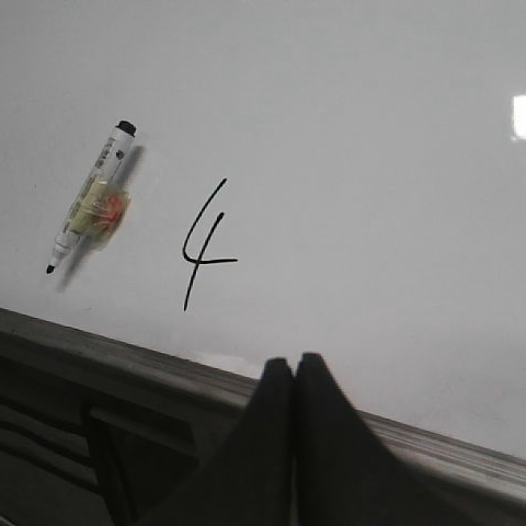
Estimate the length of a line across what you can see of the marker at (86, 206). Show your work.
Physical span ≈ 12.2 cm
Edge pixels: (62, 260), (126, 121)
Apparent span = √((126 - 62)² + (260 - 121)²) = 153 px
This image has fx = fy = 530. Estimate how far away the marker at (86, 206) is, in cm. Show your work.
Depth = focal length · physical span / apparent span = 530 · 12.2 / 153 = 42.3 cm
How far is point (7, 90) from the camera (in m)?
0.57
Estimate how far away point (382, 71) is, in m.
0.34
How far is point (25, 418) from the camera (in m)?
0.57
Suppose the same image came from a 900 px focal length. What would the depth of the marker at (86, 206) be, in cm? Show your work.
Depth = focal length · physical span / apparent span = 900 · 12.2 / 153 = 71.8 cm
